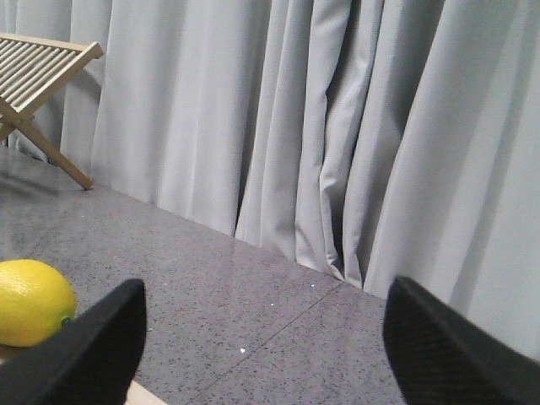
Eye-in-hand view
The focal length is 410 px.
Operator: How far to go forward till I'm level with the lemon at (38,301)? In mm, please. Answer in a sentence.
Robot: The axial distance from the jaws to the lemon at (38,301) is 162 mm.
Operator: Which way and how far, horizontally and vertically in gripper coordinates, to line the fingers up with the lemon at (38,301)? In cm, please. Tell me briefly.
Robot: Move 17.0 cm to the left and 11.0 cm down.
